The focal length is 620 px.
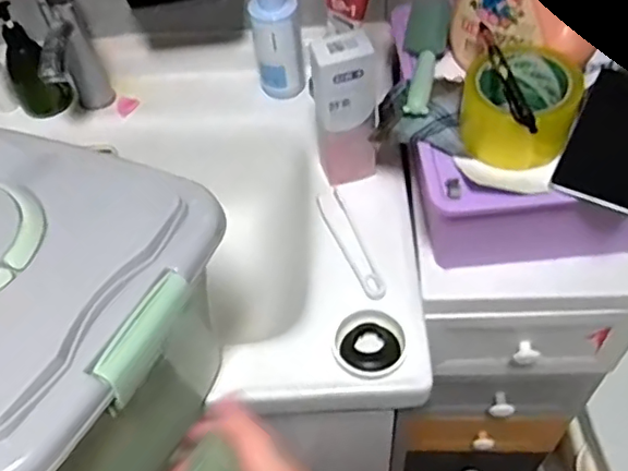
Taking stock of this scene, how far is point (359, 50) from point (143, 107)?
0.366 m

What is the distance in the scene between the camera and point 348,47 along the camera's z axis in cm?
59.4

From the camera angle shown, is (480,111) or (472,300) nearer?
(480,111)

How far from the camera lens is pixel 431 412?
2.764 ft

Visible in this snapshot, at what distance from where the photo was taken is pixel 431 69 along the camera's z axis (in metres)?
0.625

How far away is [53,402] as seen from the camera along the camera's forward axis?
1.141 ft

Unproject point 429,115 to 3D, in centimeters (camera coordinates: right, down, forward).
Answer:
(11.1, -11.6, 60.1)

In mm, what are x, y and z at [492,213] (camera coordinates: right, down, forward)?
(158, -20, 550)

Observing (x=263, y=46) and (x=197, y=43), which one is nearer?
(x=263, y=46)

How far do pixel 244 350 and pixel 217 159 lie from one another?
0.331 meters

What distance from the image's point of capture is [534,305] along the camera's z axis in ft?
2.050

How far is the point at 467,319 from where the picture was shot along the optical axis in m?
0.643

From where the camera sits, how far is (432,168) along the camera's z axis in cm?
56.9

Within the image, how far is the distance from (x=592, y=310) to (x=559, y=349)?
0.086 meters

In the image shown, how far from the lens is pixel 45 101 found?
0.812 m

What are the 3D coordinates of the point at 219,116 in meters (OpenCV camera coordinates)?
(-0.127, -0.161, 0.838)

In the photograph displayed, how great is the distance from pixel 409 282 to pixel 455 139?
0.150 meters

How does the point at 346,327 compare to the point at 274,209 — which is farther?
the point at 274,209

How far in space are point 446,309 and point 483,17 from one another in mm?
285

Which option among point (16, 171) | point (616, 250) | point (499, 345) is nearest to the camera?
point (16, 171)

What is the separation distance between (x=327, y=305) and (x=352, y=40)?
0.854 ft

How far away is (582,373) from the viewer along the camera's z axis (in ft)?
2.419

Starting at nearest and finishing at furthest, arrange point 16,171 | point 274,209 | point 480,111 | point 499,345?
point 16,171, point 480,111, point 499,345, point 274,209
